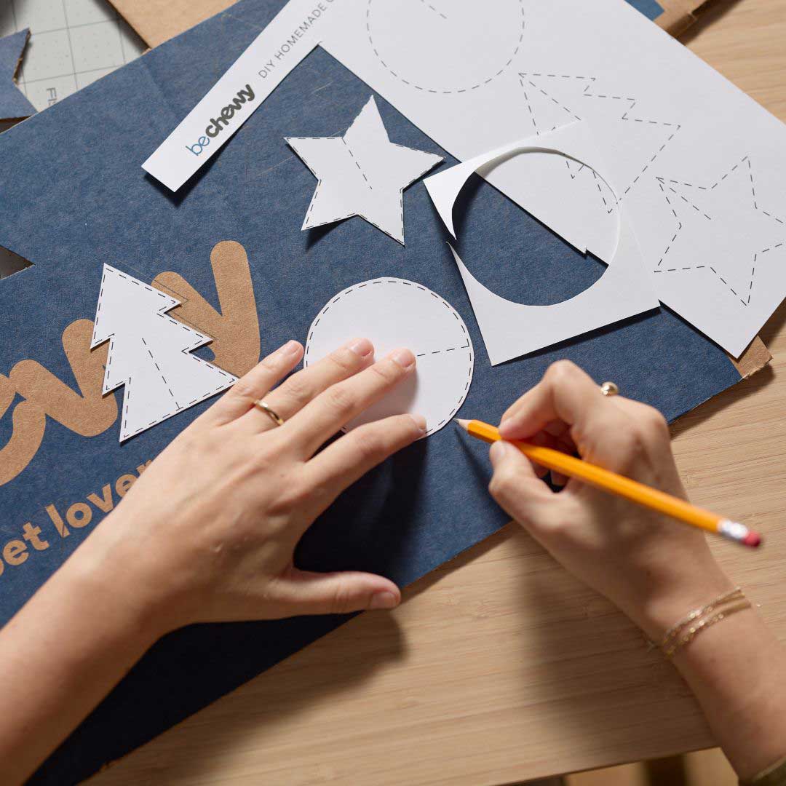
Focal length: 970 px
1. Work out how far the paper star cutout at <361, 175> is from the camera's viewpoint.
Approximately 560 millimetres
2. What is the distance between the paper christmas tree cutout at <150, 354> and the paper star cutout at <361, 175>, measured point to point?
Approximately 159 millimetres
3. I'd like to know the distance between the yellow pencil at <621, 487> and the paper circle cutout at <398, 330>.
Approximately 158 millimetres
